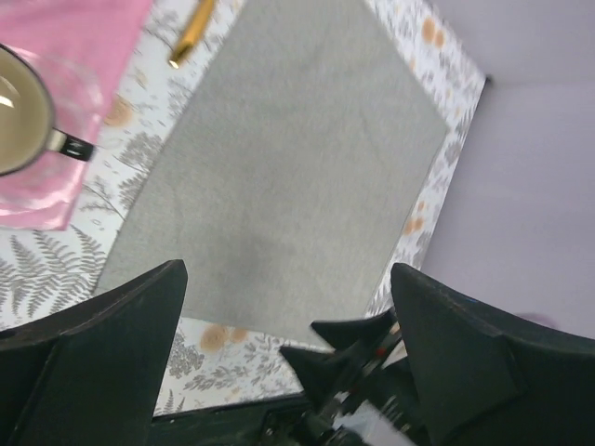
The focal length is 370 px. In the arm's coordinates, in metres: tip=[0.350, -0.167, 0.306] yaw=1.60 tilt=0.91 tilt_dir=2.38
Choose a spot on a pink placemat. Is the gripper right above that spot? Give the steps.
Pink placemat: pixel (79, 42)
Where the gripper would land: (94, 182)
Gap right in the picture ≈ 0.000 m
Gap up in the picture ≈ 0.123 m
Picture right, in the arm's axes = (cos(yaw), sin(yaw)) = (cos(1.60), sin(1.60)) = (-0.029, 1.000)
Picture up, in the arm's axes = (-sin(yaw), cos(yaw)) = (-1.000, -0.029)
Move = gap right × picture right + gap up × picture up = 0.000 × (-0.029, 1.000) + 0.123 × (-1.000, -0.029) = (-0.123, -0.004) m
Goal = tip + move = (0.350, -0.167) + (-0.123, -0.004) = (0.227, -0.171) m
Length of the move = √((-0.123)² + (-0.004)²) = 0.123 m
Lined up (within 0.02 m)? 0.123 ≥ 0.02, so no
